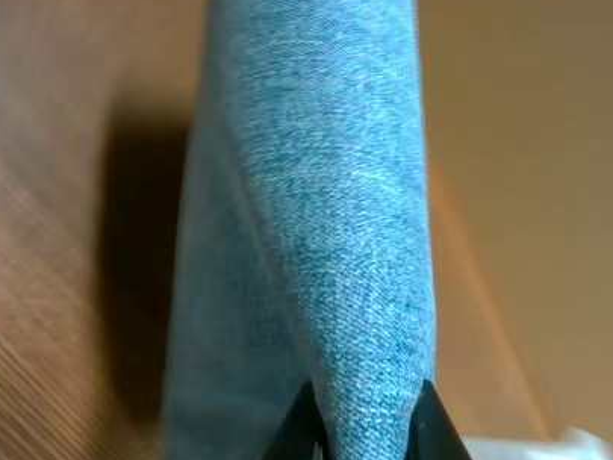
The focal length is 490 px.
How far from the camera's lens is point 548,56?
0.292 meters

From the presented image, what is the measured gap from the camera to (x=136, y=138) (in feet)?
0.829

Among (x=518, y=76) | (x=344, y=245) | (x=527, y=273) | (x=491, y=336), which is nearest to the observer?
(x=344, y=245)

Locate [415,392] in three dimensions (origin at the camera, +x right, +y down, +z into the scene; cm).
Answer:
(1.7, 2.6, 7.7)

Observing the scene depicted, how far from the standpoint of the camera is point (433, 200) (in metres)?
0.416

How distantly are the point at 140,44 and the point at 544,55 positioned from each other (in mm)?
235

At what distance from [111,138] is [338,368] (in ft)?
0.672

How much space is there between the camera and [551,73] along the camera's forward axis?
0.297 m

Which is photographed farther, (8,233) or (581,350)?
(581,350)

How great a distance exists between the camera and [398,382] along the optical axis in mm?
75

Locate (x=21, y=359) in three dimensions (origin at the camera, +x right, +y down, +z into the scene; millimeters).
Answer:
(-112, 52, 211)

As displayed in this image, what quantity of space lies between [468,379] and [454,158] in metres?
0.201

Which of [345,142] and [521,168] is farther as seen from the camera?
[521,168]

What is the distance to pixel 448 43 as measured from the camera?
32.8 centimetres

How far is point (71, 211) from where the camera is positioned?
0.230 metres

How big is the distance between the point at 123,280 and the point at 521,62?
268mm

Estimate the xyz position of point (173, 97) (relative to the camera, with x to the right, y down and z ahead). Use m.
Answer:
(-0.068, -0.069, 0.268)

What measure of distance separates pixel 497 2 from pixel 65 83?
9.62 inches

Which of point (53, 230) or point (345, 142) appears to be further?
point (53, 230)

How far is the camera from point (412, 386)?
77mm

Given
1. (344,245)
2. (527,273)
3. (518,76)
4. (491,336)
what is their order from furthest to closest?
1. (491,336)
2. (527,273)
3. (518,76)
4. (344,245)

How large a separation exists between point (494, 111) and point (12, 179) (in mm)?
287

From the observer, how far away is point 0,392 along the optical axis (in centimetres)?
20.6
